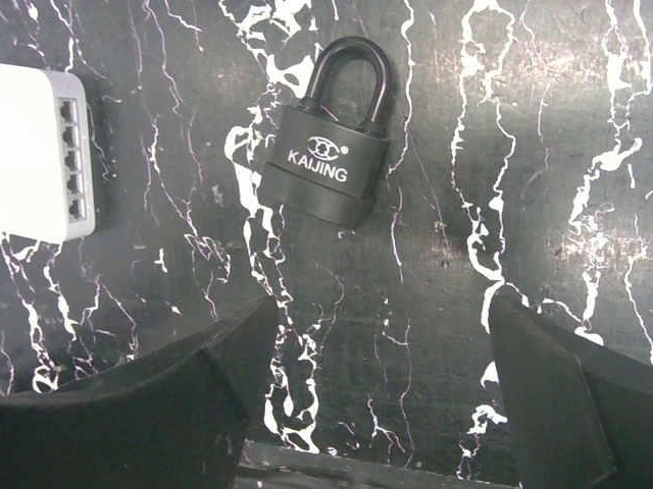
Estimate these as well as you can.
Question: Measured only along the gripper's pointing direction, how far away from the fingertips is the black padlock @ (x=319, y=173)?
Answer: The fingertips would draw level with the black padlock @ (x=319, y=173) after a forward move of 8.5 cm.

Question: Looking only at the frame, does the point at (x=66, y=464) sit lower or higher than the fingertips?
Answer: The point at (x=66, y=464) is lower in the frame.

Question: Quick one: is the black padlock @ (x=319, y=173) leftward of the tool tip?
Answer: Yes

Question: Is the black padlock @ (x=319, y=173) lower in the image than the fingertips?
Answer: No.

